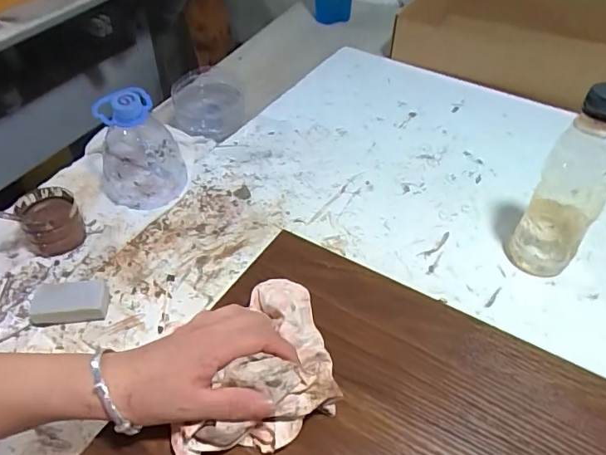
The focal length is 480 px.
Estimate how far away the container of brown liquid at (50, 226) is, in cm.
55.7
